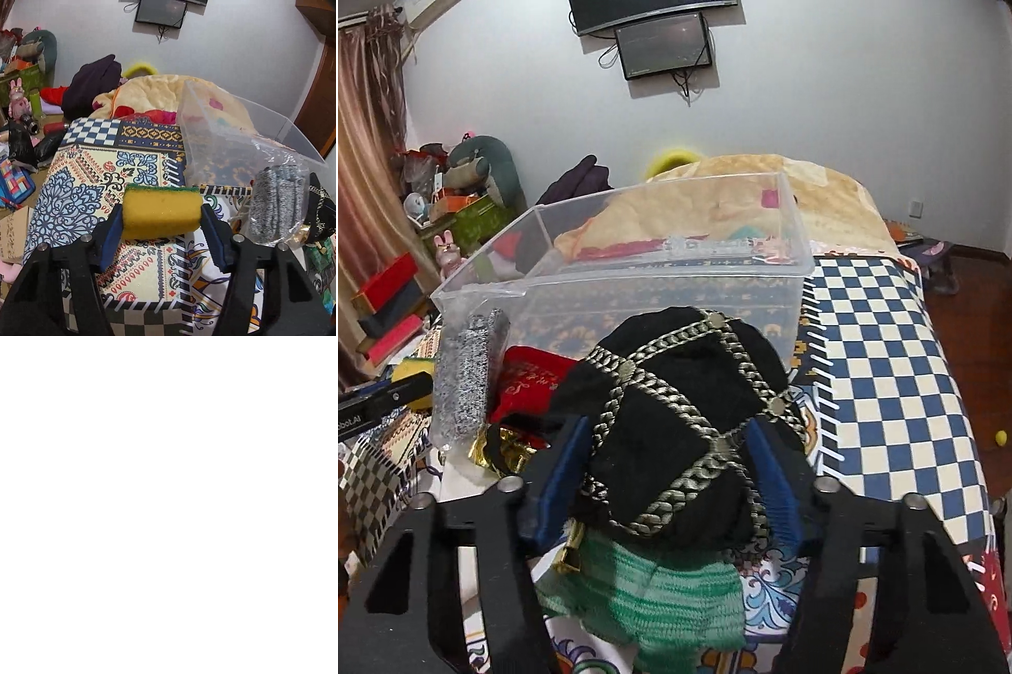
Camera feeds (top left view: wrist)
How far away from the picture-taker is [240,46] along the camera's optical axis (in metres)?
1.12

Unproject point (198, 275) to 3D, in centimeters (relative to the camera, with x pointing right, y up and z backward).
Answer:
(2.6, -9.2, -11.2)

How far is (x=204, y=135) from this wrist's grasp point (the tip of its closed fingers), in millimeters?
75

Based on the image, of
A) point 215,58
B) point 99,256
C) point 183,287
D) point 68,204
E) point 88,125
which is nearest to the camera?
point 99,256

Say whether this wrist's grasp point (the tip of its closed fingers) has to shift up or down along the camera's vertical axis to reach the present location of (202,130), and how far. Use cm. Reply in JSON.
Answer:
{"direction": "up", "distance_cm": 6.9}

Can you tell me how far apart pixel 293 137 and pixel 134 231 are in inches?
13.81

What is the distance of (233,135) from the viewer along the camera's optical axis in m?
0.13

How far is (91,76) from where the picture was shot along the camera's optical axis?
0.60 m

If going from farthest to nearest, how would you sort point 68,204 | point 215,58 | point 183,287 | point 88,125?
point 215,58, point 88,125, point 68,204, point 183,287

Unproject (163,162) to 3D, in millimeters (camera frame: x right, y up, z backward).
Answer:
(-6, 7, -199)

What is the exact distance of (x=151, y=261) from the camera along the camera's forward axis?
0.375ft

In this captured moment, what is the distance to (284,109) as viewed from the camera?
1.66 meters

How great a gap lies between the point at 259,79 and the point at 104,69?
5.314 ft

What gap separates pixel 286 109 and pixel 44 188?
2502mm

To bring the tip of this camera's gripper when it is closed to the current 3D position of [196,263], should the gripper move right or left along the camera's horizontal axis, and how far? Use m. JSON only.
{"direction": "right", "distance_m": 0.029}

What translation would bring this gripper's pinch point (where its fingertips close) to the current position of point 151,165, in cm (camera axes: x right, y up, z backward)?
(-1.6, 3.6, -6.1)

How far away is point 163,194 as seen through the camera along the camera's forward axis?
114mm

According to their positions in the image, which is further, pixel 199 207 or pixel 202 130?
pixel 202 130

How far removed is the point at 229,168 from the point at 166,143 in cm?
10.2

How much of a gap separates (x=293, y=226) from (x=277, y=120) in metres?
0.27

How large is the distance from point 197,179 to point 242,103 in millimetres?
195

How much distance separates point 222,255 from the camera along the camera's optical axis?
6.8 cm

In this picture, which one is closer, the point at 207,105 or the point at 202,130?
the point at 202,130

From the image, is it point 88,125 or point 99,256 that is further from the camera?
point 88,125

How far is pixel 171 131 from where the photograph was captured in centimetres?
25.4

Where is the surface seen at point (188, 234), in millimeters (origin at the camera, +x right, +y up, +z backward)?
(19, -62, -139)

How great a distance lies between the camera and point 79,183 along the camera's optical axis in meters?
0.15
